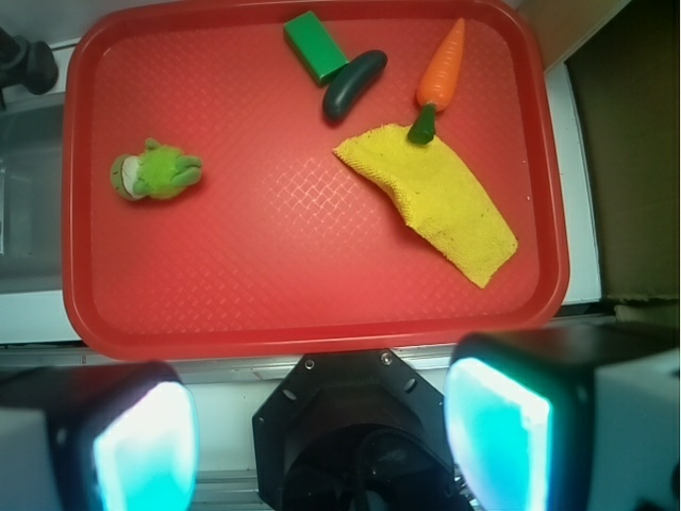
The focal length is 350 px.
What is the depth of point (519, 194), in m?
0.292
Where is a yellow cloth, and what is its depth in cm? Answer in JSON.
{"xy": [442, 196], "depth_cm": 26.4}
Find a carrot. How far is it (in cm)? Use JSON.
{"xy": [444, 66], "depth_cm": 27.2}
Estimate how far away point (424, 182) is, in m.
0.262
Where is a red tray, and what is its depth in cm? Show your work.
Location: (97, 320)
Edges: (63, 185), (555, 163)
Apparent size = √((555 - 63)² + (185 - 163)²) = 492 px
Physical size ≈ 40.6 cm
Depth = focal length · physical size / apparent size = 350 · 40.6 / 492 = 28.9 cm
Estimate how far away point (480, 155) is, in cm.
29.3
